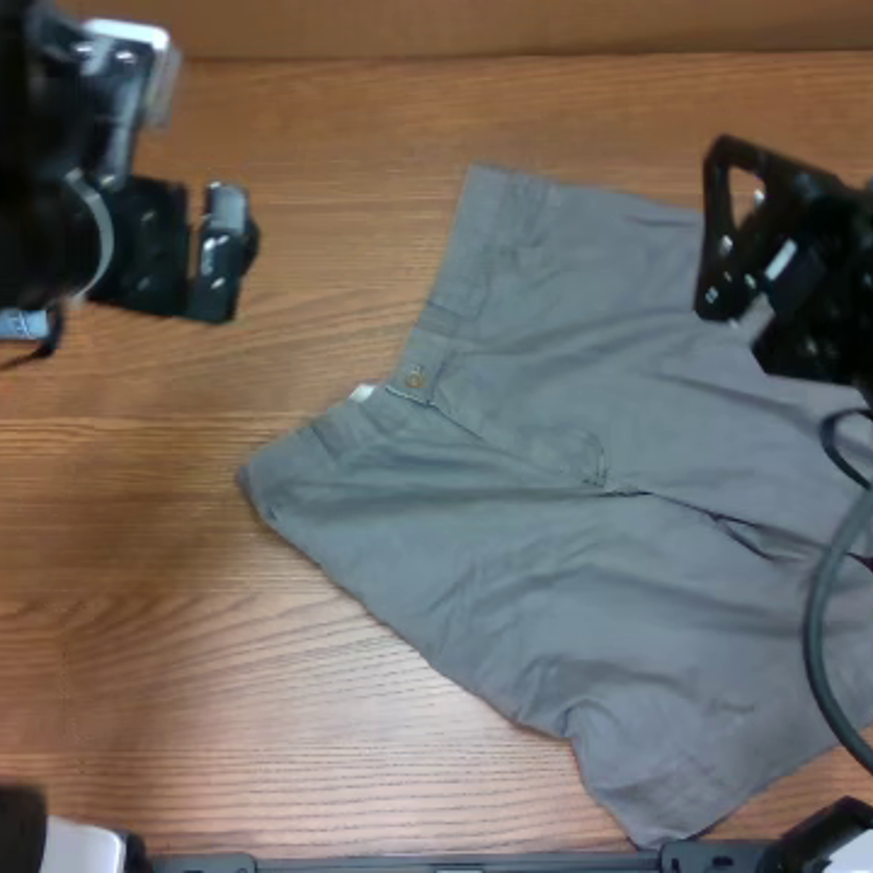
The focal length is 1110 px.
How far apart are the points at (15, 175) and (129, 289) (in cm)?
7.4
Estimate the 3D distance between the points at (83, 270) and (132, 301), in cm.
4.1
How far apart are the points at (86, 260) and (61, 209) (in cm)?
2.6
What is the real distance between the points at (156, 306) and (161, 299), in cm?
0.5
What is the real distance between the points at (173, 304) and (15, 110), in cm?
12.3
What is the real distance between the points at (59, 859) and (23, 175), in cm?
35.5
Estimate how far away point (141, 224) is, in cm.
52.1
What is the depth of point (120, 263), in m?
0.520
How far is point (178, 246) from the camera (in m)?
0.521
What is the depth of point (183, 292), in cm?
53.4
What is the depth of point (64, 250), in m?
0.474
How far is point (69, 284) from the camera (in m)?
0.491
